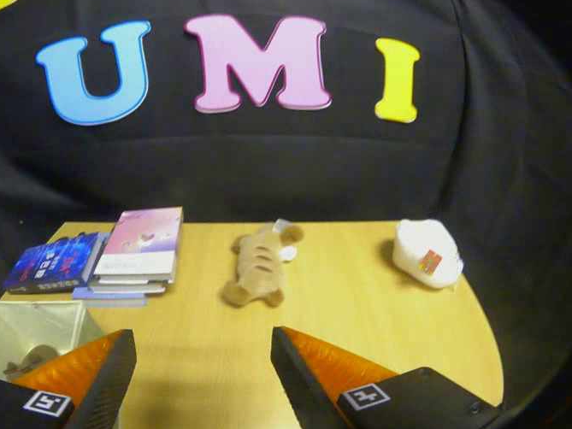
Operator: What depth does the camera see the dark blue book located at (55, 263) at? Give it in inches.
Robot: It's 18.5in away.
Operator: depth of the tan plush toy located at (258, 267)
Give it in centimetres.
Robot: The tan plush toy located at (258, 267) sits about 52.8cm away.
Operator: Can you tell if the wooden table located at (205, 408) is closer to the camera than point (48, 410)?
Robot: no
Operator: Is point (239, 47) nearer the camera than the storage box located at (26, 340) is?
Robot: no
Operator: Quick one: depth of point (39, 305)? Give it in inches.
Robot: Somewhere near 10.0in.
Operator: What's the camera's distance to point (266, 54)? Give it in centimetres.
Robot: That's 59.7cm.
